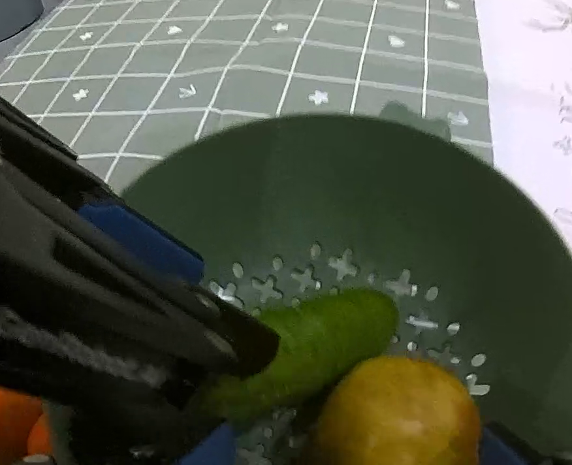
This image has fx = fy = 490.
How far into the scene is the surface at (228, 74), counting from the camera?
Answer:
~36.6 cm
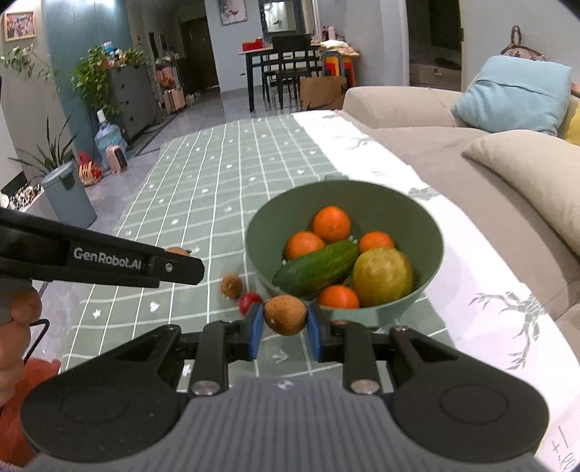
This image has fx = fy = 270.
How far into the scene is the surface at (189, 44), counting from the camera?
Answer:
~428.9 cm
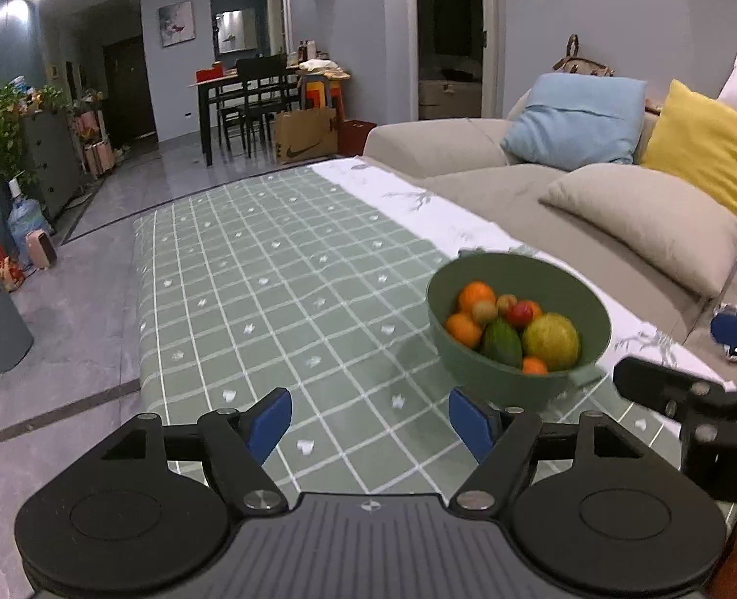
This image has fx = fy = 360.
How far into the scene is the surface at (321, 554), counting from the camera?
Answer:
~4.6 cm
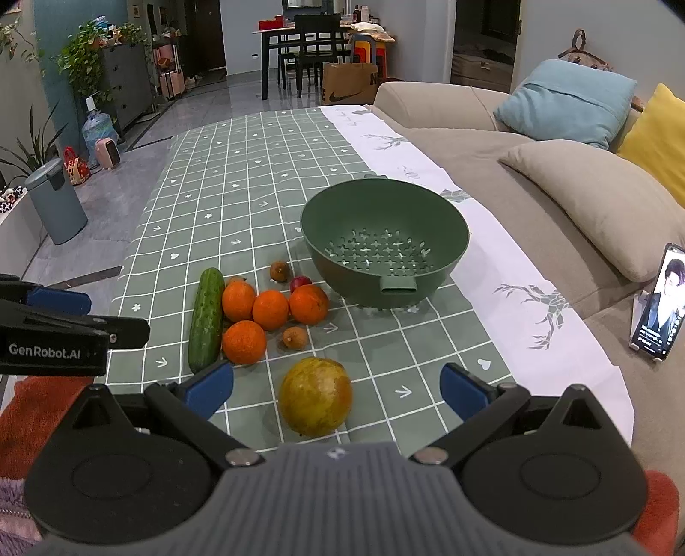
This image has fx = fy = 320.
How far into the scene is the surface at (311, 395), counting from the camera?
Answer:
~24.0 cm
